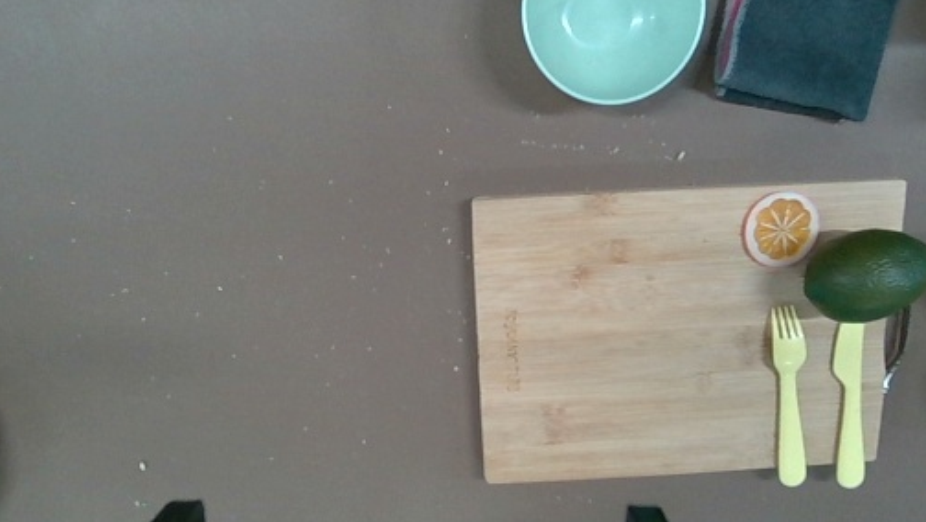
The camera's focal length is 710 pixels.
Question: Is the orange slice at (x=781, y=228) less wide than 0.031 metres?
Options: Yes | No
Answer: No

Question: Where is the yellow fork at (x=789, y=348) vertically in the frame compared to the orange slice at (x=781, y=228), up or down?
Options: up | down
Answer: down

